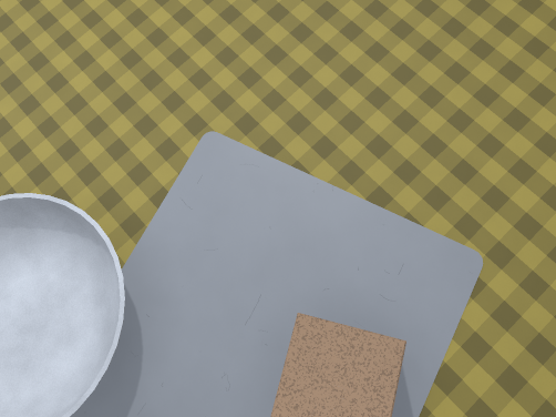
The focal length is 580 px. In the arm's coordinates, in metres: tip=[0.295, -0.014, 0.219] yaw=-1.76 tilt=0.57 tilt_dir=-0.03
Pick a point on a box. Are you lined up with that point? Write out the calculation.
Box: at (336, 383)
Spot straight below the gripper: (342, 389)
Error right in the image: about -0.003 m
Error up in the image: about 0.003 m
Image right, in the arm's axes = (cos(yaw), sin(yaw)) = (cos(-1.76), sin(-1.76)) = (-0.188, -0.982)
Image up, in the arm's axes = (-sin(yaw), cos(yaw)) = (0.982, -0.188)
Move = error right * image right + error up * image up = -0.003 * (-0.188, -0.982) + 0.003 * (0.982, -0.188) = (0.004, 0.002) m
Target = tip + move = (0.295, -0.014) + (0.004, 0.002) = (0.299, -0.012) m
Distance to move = sqrt(0.004^2 + 0.002^2) = 0.004 m
Lined up (within 0.02 m)? 0.004 < 0.02, so yes
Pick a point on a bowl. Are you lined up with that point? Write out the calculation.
Bowl: at (37, 303)
Spot straight below the gripper: (342, 389)
Error right in the image: about -0.207 m
Error up in the image: about 0.049 m
Image right, in the arm's axes = (cos(yaw), sin(yaw)) = (cos(-1.76), sin(-1.76)) = (-0.188, -0.982)
Image up, in the arm's axes = (-sin(yaw), cos(yaw)) = (0.982, -0.188)
Move = error right * image right + error up * image up = -0.207 * (-0.188, -0.982) + 0.049 * (0.982, -0.188) = (0.087, 0.194) m
Target = tip + move = (0.295, -0.014) + (0.087, 0.194) = (0.382, 0.180) m
Distance to move = sqrt(0.087^2 + 0.194^2) = 0.213 m
Lined up (within 0.02 m)? 0.213 >= 0.02, so no
